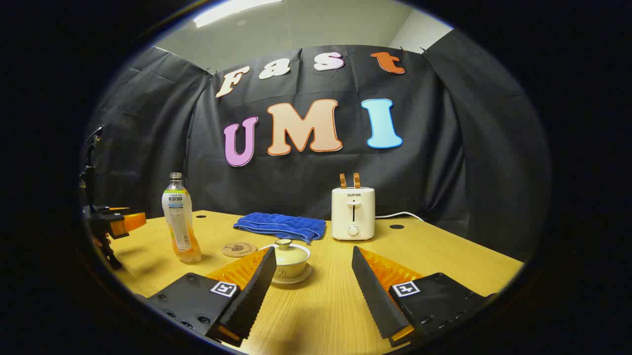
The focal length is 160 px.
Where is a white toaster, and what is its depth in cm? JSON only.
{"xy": [352, 200], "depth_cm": 44.2}
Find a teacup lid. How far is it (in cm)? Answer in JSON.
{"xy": [290, 254], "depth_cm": 22.4}
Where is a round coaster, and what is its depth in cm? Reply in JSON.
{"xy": [238, 249], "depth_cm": 33.8}
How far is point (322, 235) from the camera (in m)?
0.497
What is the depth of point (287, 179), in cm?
77.3
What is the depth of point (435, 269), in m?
0.199
